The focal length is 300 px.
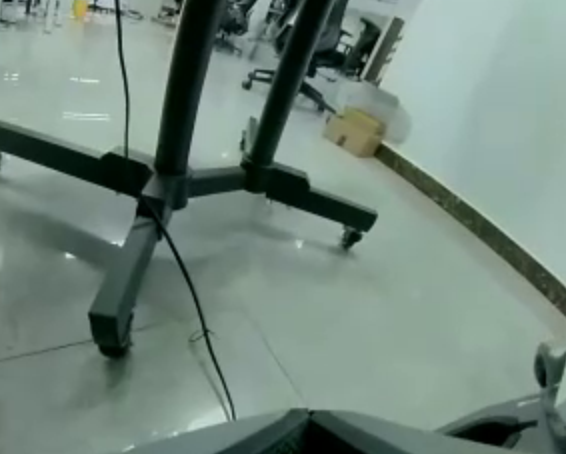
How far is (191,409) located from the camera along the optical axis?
0.293 meters

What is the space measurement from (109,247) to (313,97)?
1881mm

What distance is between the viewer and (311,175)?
105.5 centimetres

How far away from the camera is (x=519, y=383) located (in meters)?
0.506

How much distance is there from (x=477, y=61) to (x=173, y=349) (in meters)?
1.639

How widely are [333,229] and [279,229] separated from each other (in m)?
0.164

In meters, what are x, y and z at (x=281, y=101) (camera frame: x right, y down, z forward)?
(-0.005, -0.222, 0.522)

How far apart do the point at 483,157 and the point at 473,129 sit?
5.58 inches

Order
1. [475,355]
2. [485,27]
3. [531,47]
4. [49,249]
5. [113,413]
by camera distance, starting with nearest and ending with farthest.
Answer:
1. [113,413]
2. [49,249]
3. [475,355]
4. [531,47]
5. [485,27]

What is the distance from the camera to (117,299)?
25.9 centimetres

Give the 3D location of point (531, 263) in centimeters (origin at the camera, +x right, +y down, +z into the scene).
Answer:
(106.6, 12.9, 106.5)

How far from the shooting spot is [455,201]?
1.331 m

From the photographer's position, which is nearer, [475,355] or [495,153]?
[475,355]

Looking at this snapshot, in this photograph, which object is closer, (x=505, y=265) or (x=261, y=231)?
(x=261, y=231)

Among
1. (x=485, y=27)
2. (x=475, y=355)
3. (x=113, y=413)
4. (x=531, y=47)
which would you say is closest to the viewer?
(x=113, y=413)

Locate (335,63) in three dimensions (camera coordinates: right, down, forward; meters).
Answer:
(0.315, -1.047, 1.818)

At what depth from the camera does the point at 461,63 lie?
1.255m

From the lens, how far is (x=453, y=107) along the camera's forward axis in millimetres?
1313

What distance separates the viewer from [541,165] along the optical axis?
3.375 ft

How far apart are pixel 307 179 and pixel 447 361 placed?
451mm

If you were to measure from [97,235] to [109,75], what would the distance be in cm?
129.0

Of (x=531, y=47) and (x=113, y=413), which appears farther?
(x=531, y=47)

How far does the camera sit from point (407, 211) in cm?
111.3
